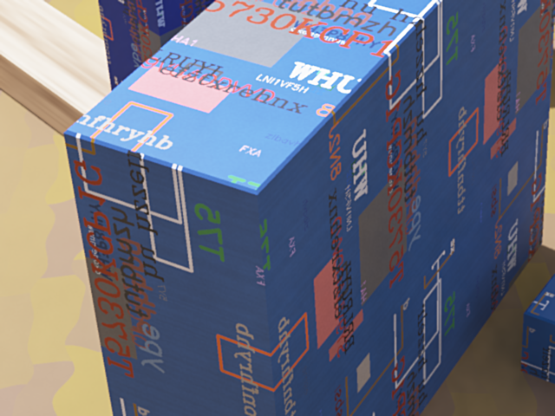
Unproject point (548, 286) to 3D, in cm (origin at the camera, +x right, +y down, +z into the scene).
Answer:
(9.4, 2.7, 55.2)

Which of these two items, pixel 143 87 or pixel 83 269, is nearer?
pixel 143 87

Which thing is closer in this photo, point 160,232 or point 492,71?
point 160,232

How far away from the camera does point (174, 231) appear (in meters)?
0.418

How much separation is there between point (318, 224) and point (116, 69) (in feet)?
0.681

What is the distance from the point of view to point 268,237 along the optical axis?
405mm

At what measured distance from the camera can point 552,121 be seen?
2.226 ft

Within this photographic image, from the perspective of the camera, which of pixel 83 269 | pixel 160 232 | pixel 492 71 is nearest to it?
pixel 160 232

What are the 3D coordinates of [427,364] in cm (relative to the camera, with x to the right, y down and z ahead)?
(5.1, 5.3, 53.8)

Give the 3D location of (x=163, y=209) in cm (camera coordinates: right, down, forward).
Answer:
(-3.0, 0.0, 41.5)

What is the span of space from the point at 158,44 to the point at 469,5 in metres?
0.143

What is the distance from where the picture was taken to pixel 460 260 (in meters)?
0.538

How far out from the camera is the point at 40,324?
23.46 inches

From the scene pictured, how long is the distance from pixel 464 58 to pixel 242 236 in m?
0.119

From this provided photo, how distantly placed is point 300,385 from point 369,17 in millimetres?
106

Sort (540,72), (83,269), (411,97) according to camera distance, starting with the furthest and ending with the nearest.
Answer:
(83,269) → (540,72) → (411,97)

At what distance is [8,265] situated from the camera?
62.4 cm

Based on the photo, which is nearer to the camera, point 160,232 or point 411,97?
point 160,232

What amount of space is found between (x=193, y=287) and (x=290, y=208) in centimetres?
3.7

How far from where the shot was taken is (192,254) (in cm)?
41.9

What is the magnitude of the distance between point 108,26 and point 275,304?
0.710ft

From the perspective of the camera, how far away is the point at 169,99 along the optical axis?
42.7 centimetres

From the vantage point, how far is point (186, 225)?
414 mm
